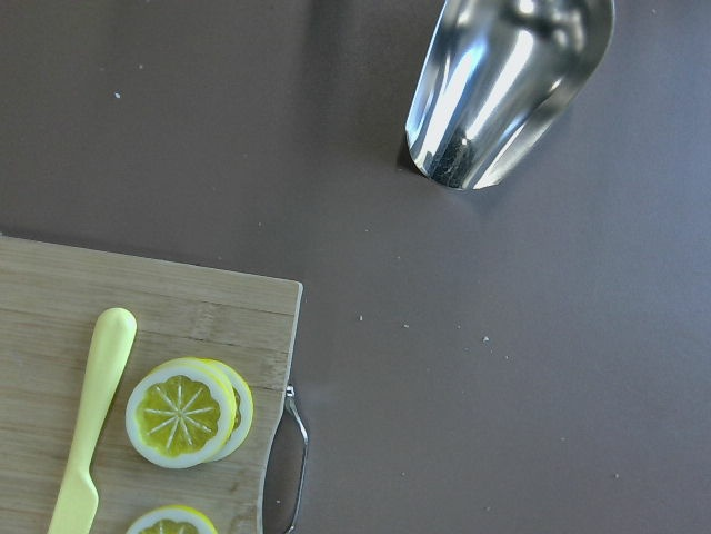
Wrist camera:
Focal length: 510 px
Quick one: depth of pixel (581,39)? In cm, please. Round it. Answer: 31cm.
Tell me the distance from the camera to the metal scoop seen at (506,89). In cm, please. Round it. Answer: 32cm.
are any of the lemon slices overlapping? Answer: Yes, two of them are stacked with one partly covering the other.
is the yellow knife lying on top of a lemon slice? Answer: No, it's lying directly on the wooden board.
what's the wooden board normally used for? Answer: It's normally used as a surface for cutting food.
